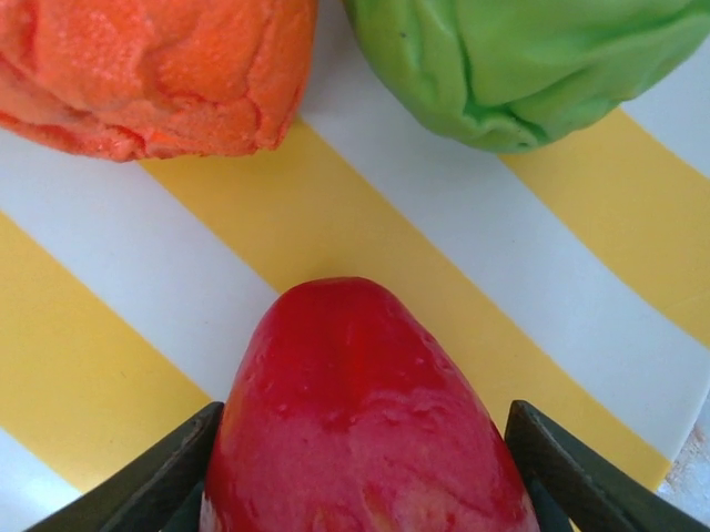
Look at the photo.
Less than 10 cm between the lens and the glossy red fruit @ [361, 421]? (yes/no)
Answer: Yes.
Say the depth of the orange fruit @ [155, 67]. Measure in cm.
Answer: About 5.5 cm.
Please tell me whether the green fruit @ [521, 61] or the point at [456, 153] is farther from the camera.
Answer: The point at [456, 153].
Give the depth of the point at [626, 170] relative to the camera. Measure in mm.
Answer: About 115 mm.
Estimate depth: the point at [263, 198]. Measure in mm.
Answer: About 105 mm.
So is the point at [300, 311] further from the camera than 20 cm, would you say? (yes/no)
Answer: No.
